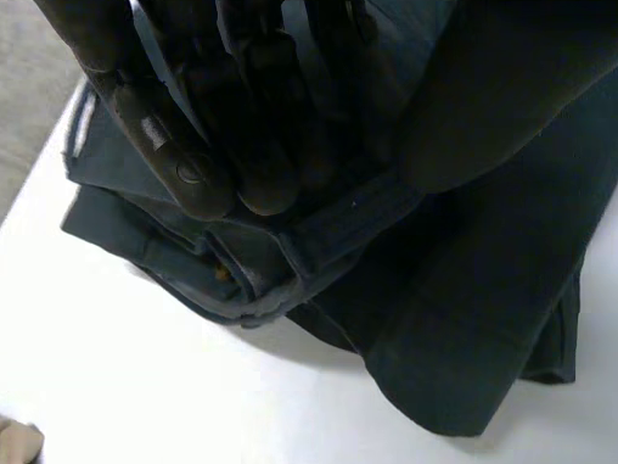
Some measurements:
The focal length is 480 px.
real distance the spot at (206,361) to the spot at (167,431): 4.4 cm.
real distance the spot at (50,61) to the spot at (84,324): 42.0 cm.
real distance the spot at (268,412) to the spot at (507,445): 11.7 cm.
